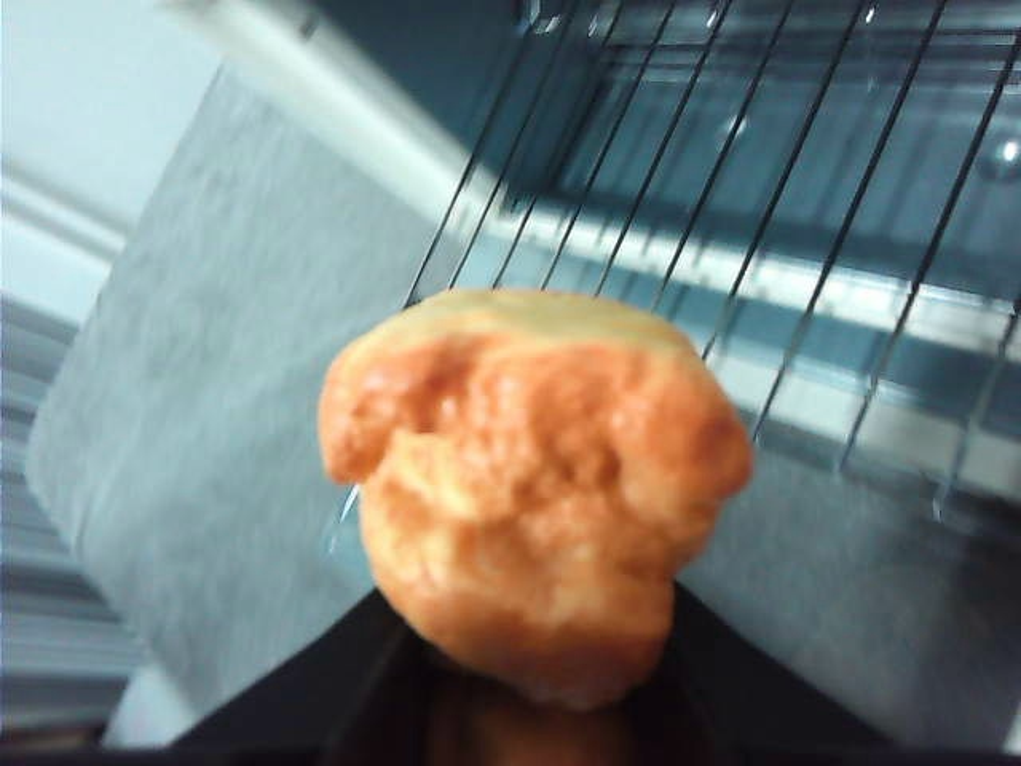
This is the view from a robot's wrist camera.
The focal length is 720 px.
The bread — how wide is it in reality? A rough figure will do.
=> Approximately 2in
